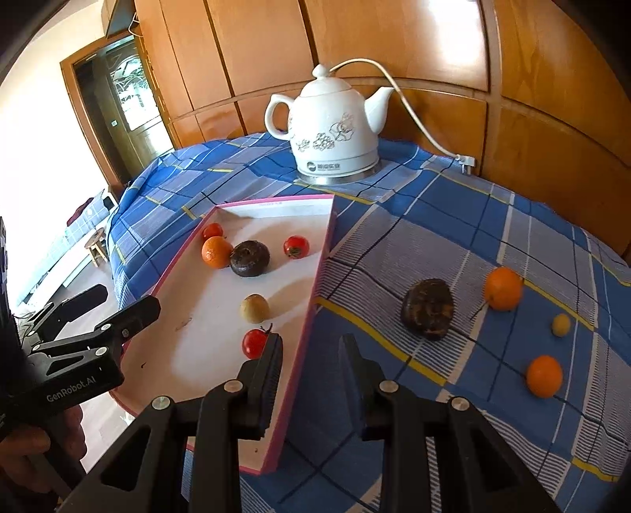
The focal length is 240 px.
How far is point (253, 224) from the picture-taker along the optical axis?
332mm

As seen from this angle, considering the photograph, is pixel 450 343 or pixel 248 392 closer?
pixel 248 392

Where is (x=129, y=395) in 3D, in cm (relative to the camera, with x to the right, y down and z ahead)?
(-19.1, 12.8, 17.9)

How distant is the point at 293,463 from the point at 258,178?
0.456 meters

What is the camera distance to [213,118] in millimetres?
798

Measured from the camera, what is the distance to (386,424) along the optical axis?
65 mm

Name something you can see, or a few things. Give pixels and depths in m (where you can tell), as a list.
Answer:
- small yellow fruit (561,324)
- dark fruit (428,314): 0.172 m
- pink-rimmed white tray (221,308): 0.241 m
- white ceramic kettle (335,130): 0.305 m

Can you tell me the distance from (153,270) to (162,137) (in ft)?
14.137

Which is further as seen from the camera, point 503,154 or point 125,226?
point 125,226

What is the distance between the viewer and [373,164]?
37.0 cm

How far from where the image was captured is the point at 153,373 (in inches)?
7.81

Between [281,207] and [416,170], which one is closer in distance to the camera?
[281,207]

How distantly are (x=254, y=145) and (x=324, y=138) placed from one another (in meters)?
0.407

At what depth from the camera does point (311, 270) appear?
251mm

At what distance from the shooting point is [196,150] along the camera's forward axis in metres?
0.724

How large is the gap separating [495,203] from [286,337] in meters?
0.356

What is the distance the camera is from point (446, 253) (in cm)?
23.8

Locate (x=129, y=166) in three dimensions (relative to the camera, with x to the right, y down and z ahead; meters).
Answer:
(-3.082, -1.851, 2.958)
